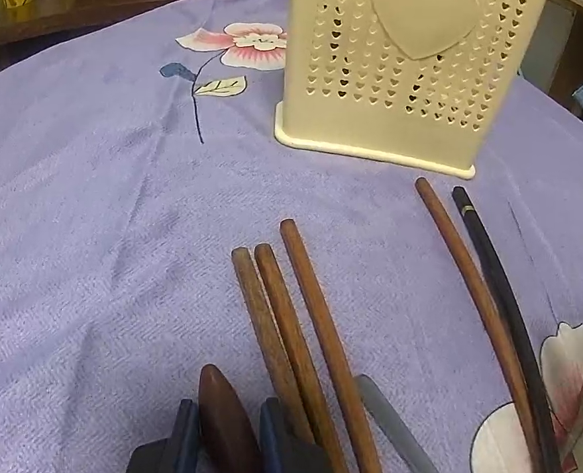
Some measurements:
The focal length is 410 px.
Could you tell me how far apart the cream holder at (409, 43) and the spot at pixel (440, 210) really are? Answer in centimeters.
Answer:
8.9
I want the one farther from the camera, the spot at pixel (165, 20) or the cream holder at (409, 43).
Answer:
spot at pixel (165, 20)
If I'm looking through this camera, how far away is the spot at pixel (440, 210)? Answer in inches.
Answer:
8.2
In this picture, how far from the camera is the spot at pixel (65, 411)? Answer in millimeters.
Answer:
108
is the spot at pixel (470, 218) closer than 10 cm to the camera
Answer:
No.
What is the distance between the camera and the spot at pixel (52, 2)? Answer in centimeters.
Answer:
67.1
